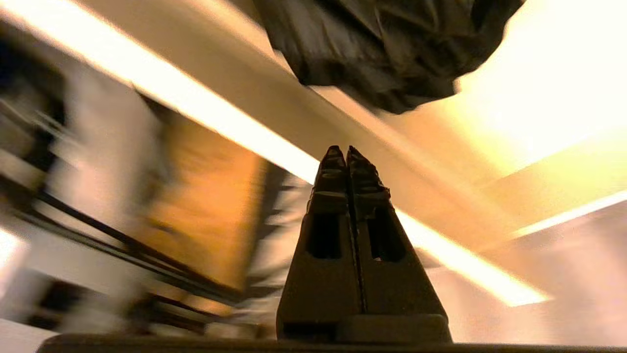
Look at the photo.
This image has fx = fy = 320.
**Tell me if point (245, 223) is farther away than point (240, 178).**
yes

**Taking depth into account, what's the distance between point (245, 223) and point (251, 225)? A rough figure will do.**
20 millimeters

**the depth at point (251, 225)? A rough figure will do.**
948 millimeters

